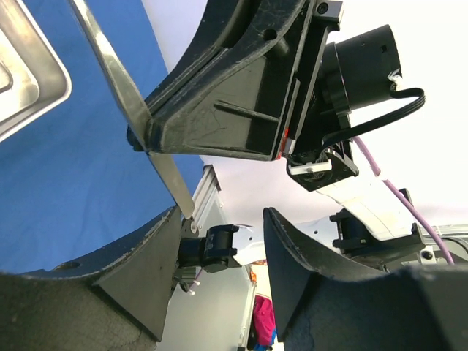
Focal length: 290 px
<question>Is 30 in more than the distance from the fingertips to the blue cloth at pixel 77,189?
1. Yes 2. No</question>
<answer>1</answer>
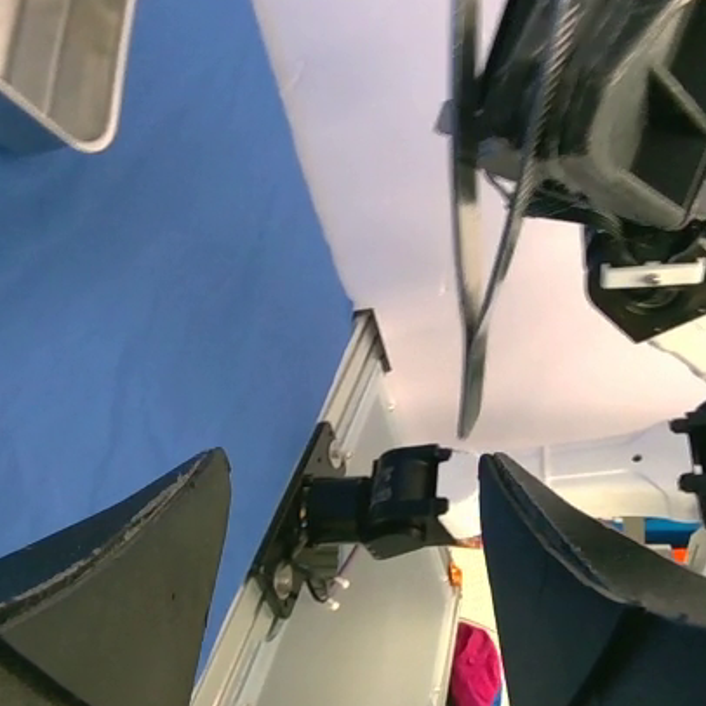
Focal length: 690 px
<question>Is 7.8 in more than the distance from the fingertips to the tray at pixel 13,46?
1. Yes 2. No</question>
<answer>2</answer>
